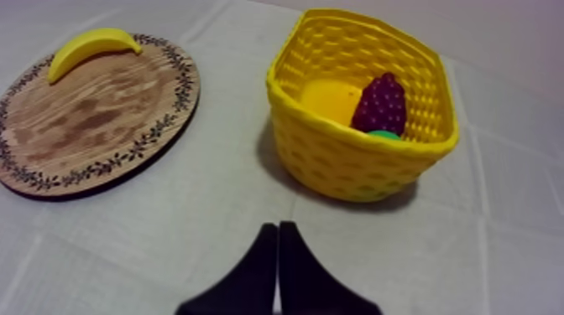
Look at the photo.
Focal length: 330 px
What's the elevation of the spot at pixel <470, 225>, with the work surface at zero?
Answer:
0 cm.
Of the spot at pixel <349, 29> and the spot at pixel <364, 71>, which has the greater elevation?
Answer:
The spot at pixel <349, 29>.
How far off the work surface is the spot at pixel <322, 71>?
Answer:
2 cm.
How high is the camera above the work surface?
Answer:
27 cm.
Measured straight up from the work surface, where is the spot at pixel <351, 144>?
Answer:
10 cm.
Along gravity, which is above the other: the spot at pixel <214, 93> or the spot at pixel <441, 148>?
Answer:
The spot at pixel <441, 148>.
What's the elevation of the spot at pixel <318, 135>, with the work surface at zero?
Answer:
9 cm.
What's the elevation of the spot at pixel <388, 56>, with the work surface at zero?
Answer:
7 cm.
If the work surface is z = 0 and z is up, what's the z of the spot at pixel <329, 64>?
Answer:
3 cm.
